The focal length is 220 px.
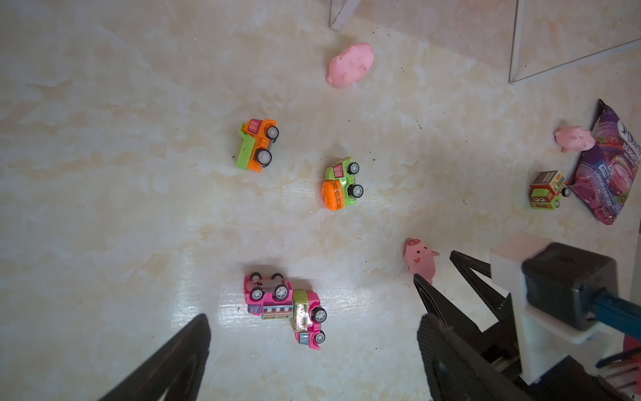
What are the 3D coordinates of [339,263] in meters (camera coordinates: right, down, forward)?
(0.027, 0.073, 0.261)

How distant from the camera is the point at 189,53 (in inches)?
8.03

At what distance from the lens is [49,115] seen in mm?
177

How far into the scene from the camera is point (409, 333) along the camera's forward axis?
297 millimetres

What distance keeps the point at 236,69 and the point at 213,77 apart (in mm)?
23

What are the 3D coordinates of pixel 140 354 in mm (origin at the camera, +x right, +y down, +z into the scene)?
(-160, 135, 204)

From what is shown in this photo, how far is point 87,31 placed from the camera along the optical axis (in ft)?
0.59

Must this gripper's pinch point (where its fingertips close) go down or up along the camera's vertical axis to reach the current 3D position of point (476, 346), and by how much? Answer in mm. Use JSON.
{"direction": "down", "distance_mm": 56}

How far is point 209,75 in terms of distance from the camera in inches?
8.26

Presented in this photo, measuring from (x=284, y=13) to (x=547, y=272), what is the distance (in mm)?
284

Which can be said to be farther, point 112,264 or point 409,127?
point 409,127

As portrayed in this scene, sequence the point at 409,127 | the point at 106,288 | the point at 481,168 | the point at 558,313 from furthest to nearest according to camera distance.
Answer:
the point at 481,168 → the point at 409,127 → the point at 106,288 → the point at 558,313

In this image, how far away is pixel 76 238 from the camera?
186 millimetres

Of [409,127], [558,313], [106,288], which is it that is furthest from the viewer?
[409,127]

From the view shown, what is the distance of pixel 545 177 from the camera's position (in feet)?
1.12

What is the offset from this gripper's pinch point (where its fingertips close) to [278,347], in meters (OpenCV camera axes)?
(-0.040, 0.103, 0.150)

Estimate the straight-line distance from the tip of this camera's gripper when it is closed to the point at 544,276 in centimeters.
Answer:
12.7

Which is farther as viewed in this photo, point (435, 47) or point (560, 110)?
point (560, 110)

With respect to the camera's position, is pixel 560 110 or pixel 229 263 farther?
pixel 560 110

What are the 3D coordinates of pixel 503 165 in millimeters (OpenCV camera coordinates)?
(282, -42, 336)

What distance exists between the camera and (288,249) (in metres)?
0.24

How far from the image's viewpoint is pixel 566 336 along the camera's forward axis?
0.392ft

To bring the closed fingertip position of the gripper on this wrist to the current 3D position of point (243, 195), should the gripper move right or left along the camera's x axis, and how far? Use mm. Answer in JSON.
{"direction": "left", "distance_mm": 72}

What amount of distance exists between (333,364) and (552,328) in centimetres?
21.4

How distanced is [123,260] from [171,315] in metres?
0.06

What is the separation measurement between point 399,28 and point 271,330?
35.6cm

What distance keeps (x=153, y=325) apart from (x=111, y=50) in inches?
8.92
